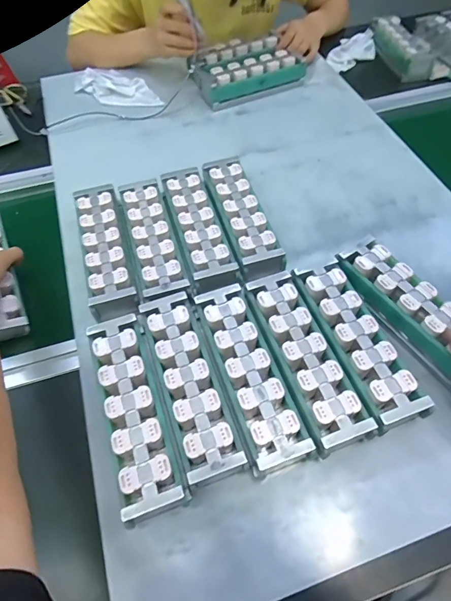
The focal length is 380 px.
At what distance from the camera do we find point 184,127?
0.662 meters

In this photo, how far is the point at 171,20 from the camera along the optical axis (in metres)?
0.628

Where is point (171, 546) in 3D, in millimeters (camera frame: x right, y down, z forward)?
(-48, 219, 333)

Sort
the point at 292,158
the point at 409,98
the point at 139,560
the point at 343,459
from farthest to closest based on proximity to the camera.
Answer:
the point at 409,98 → the point at 292,158 → the point at 343,459 → the point at 139,560

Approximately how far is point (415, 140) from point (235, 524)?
1233mm

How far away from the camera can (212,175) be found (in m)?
0.522

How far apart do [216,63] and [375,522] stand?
0.753 m

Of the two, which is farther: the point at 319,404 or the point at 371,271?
the point at 371,271

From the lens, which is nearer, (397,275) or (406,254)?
(397,275)

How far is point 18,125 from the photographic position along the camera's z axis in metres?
0.687

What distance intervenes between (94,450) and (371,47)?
962mm

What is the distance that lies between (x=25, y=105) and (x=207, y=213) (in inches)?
21.51

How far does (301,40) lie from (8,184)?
62.6 cm

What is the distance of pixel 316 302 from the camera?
422mm

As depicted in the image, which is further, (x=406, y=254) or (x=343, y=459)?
(x=406, y=254)

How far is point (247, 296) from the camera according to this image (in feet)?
1.407

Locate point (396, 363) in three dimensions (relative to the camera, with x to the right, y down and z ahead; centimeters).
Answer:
(17.2, 6.3, 37.6)

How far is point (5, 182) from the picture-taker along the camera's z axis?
0.632 metres

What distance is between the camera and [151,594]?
313 mm

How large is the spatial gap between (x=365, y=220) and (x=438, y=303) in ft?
0.590

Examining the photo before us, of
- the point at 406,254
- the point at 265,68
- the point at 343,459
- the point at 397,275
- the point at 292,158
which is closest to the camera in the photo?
the point at 343,459

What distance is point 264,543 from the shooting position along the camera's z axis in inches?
13.21

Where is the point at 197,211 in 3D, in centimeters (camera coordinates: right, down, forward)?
(-3.7, -11.5, 48.7)
